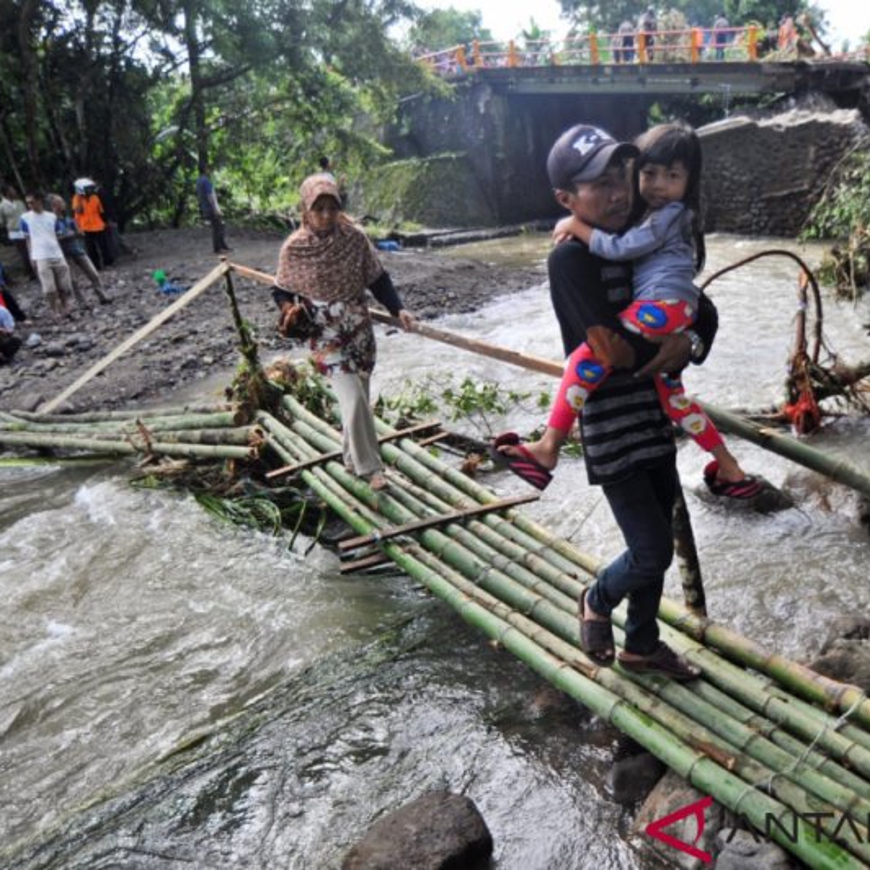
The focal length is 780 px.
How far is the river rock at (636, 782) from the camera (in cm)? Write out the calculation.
Edges: (651, 754), (613, 800)
True size ~ 20.1 cm
Size in pixels = sqrt((651 - 613)**2 + (800 - 754)**2) = 60 px
Distance from the camera = focal length * true size / size in pixels = 780 * 20.1 / 60 = 261.3 cm
